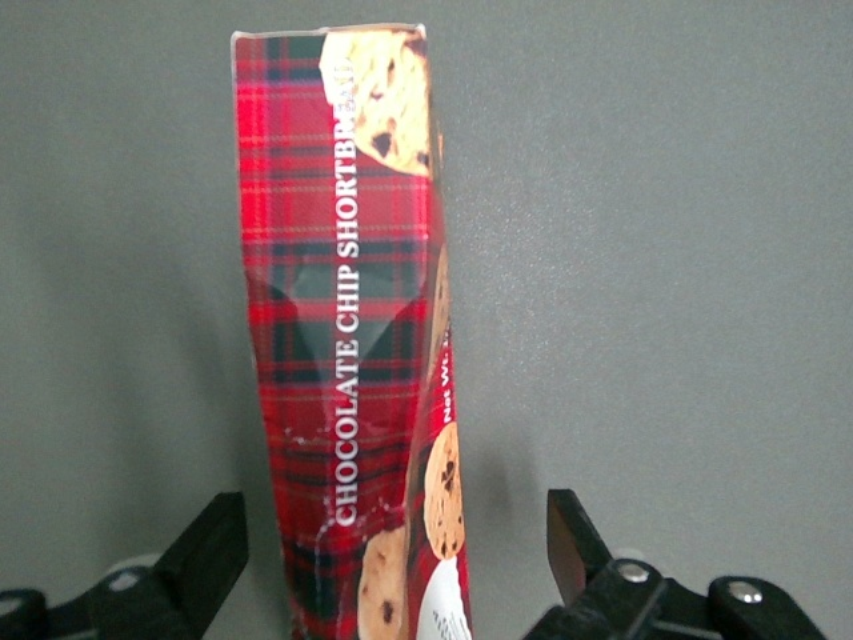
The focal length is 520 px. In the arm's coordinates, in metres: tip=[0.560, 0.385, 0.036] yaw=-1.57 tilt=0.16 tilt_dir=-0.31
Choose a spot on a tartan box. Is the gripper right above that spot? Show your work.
Tartan box: at (341, 220)
Where the gripper would land: (392, 492)
Gap right in the picture ≈ -0.008 m
Gap up in the picture ≈ 0.075 m
Picture right, in the arm's axes = (cos(yaw), sin(yaw)) = (cos(-1.57), sin(-1.57)) = (0.001, -1.000)
Picture up, in the arm's axes = (-sin(yaw), cos(yaw)) = (1.000, 0.001)
Move = gap right × picture right + gap up × picture up = -0.008 × (0.001, -1.000) + 0.075 × (1.000, 0.001) = (0.075, 0.008) m
New position = tip + move = (0.560, 0.385) + (0.075, 0.008) = (0.635, 0.393) m
Length of the move = √(0.075² + 0.008²) = 0.075 m
Lined up (within 0.02 m)? 0.075 ≥ 0.02, so no
